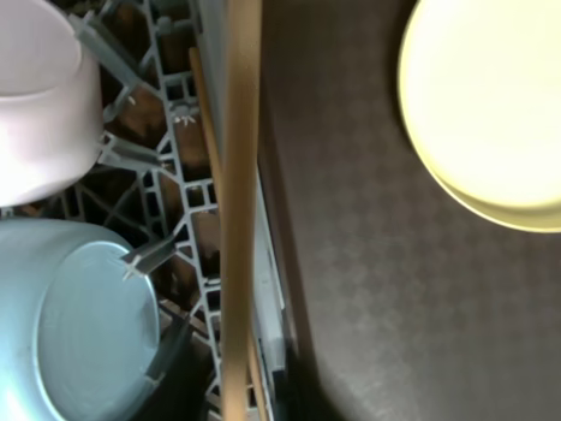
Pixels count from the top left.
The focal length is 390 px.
(1) Taking x to grow rightward, would the offset dx = x_centre - x_object for the yellow plate at pixel (511, 66) be positive or negative?
Solution: negative
(2) If a hook dragged the yellow plate at pixel (511, 66) horizontally until it reached the nearer side edge of the picture, would it move left or right?
Solution: right
